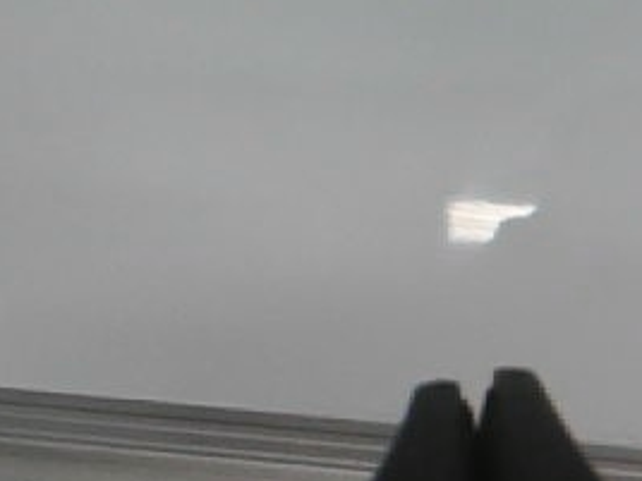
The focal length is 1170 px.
Input: Camera distance of point (382, 128)? Don't use digits.
Output: nine inches
Input: Along the viewing direction, how far away is point (523, 429)? Don't use digits.
Output: four inches
Input: Can you tell how far point (592, 106) is from the camera? Don't use digits.
Output: eight inches
